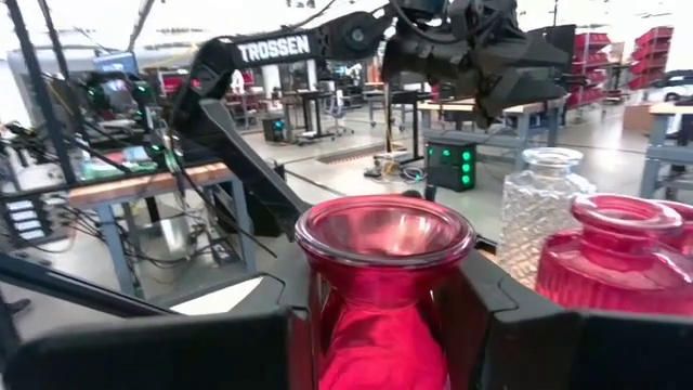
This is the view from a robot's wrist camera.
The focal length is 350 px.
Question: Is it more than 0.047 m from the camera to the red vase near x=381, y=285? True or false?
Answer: true

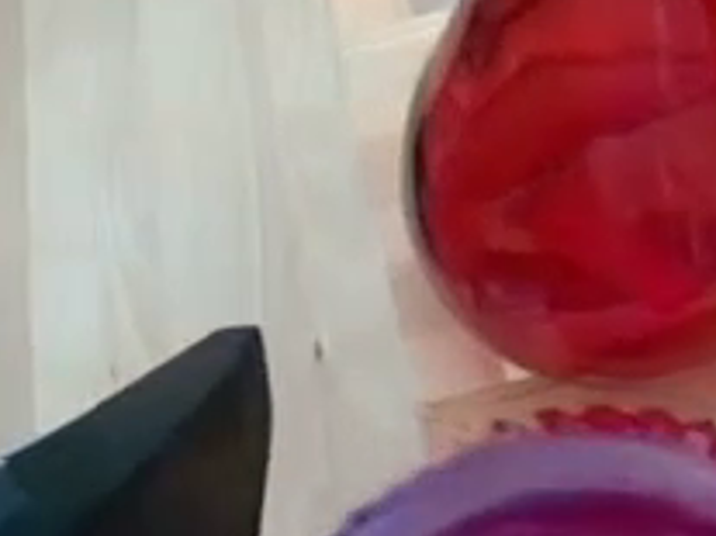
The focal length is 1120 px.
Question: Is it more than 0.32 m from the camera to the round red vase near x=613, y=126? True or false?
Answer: false

